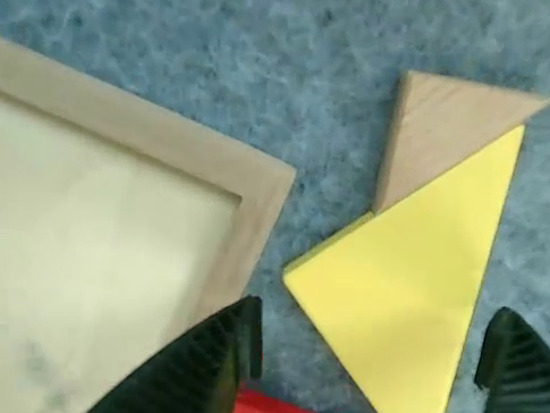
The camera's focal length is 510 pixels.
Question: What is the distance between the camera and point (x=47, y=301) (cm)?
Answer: 14.2 cm.

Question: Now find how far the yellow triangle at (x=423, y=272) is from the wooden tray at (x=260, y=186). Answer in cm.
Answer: 4.8 cm.

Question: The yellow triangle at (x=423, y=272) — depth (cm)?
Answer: 13.2 cm.

